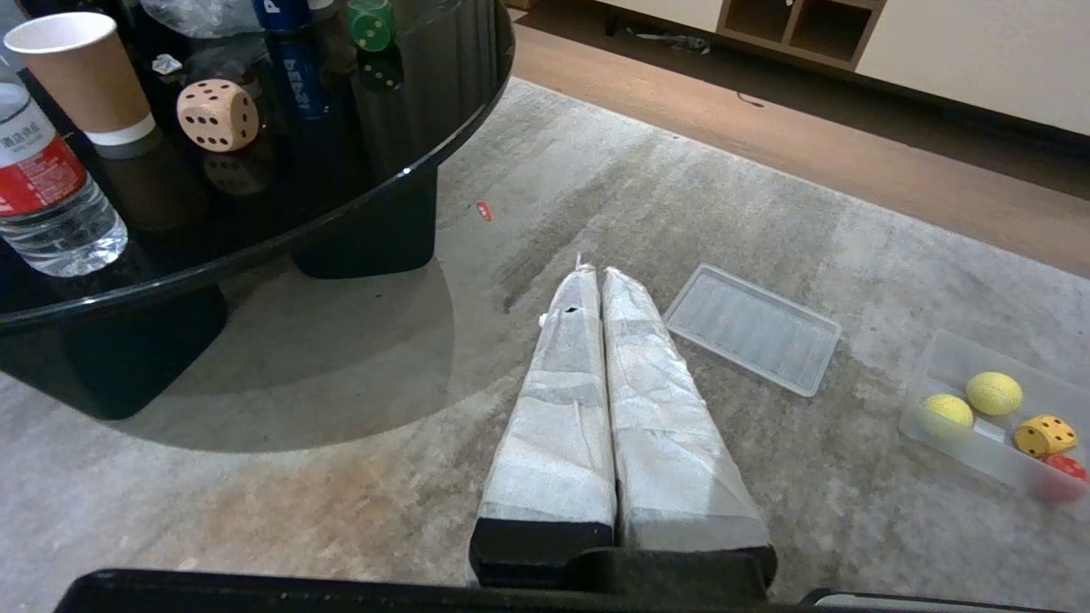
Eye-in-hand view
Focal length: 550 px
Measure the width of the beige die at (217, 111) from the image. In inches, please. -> 2.5 in
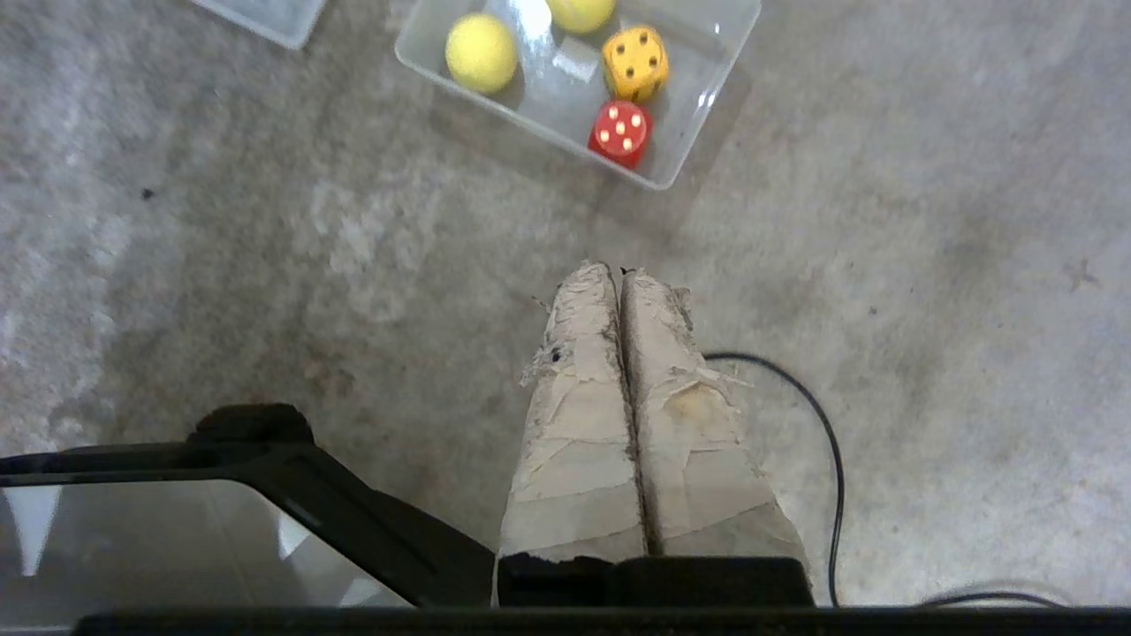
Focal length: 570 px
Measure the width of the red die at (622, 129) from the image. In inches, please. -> 2.0 in
